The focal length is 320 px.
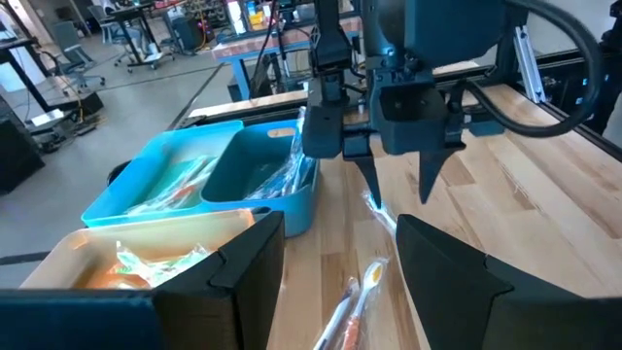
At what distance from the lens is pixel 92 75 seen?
5194 mm

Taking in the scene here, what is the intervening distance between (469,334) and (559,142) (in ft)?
1.765

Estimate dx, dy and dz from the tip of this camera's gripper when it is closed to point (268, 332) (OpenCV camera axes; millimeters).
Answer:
(-22, 23, -24)

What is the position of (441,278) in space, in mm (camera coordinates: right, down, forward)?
(31, 24, 75)

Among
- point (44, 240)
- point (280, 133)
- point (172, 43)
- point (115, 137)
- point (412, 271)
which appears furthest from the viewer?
point (172, 43)

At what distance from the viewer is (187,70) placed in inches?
193.47

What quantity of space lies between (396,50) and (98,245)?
0.438 m

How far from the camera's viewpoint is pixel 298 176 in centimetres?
45.3

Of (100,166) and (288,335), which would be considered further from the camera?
(100,166)

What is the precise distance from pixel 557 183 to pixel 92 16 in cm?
697.9

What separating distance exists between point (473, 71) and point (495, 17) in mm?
580

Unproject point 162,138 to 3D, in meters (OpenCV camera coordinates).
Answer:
(-0.299, -0.078, 0.625)

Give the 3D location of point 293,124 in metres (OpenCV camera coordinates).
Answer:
(-0.032, -0.088, 0.525)

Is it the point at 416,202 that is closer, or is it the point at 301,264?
the point at 301,264

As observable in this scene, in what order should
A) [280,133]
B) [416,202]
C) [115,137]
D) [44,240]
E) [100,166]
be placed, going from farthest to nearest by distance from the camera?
1. [115,137]
2. [100,166]
3. [44,240]
4. [280,133]
5. [416,202]

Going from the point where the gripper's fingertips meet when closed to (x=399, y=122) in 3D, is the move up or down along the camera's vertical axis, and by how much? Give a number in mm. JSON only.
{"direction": "up", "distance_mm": 61}

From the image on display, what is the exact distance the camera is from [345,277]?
0.353 meters

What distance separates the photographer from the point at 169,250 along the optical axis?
41.4 cm

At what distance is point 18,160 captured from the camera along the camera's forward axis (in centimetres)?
287.0

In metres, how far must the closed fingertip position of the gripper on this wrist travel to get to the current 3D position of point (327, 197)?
0.366

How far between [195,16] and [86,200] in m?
4.509

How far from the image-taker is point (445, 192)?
0.432 metres

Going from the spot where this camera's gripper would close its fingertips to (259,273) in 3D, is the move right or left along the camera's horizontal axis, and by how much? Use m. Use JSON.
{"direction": "left", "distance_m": 0.023}

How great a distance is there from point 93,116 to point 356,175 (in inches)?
182.80

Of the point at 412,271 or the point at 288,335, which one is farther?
the point at 288,335

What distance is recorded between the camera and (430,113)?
238mm

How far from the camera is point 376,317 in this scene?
308mm
